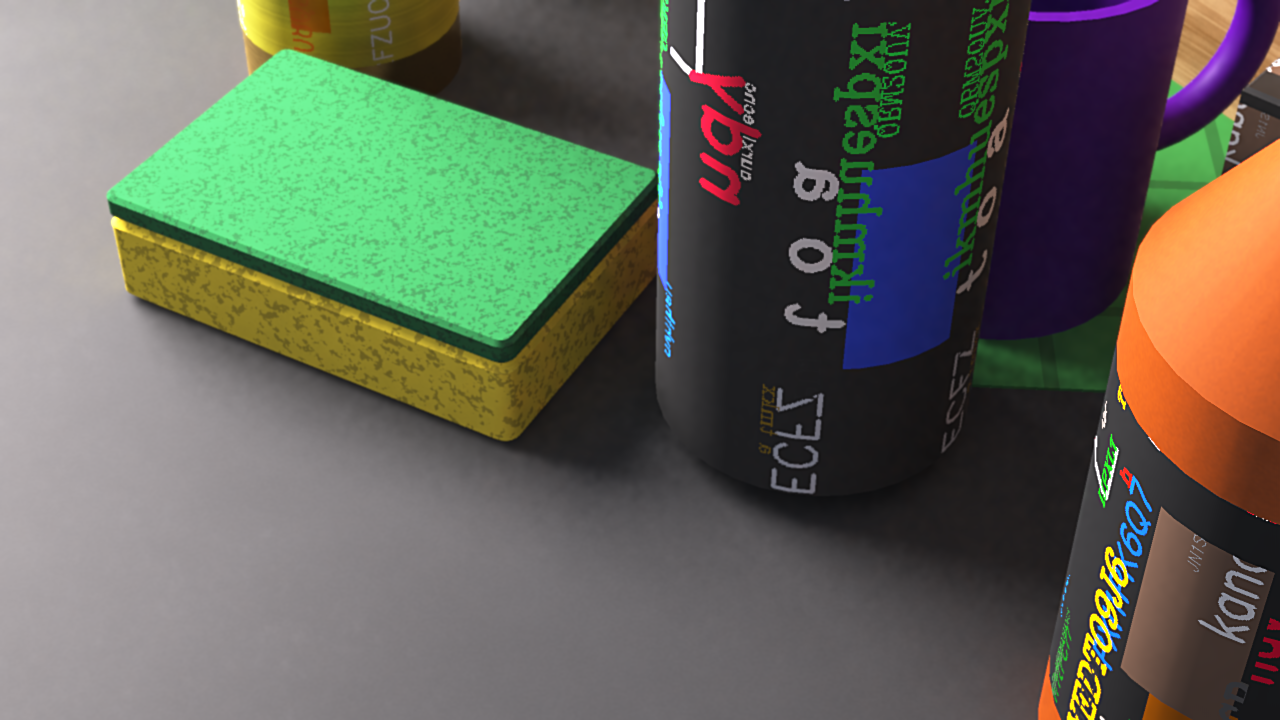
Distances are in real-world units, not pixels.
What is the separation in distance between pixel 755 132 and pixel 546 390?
9.5 cm

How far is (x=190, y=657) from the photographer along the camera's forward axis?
37.2 centimetres

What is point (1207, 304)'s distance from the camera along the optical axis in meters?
0.280

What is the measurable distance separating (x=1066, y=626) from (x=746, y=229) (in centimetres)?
8.6

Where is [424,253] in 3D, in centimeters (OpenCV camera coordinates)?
(-4.3, -2.1, 41.5)

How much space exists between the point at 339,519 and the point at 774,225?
10.7 cm

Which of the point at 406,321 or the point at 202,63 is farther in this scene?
the point at 202,63

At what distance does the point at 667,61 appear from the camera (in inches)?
14.04

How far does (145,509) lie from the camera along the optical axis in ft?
1.312

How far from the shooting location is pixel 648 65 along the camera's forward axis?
516mm

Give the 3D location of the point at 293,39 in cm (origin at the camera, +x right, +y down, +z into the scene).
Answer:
(-8.2, -7.5, 48.4)

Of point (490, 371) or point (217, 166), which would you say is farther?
point (217, 166)

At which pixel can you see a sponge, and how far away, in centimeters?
[391,239], 41.8 centimeters

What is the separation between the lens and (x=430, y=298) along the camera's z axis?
40.4cm

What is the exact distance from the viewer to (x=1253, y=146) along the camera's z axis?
382 mm

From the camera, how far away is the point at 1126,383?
0.977 ft

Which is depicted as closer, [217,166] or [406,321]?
[406,321]

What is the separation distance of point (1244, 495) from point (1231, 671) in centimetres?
3.4
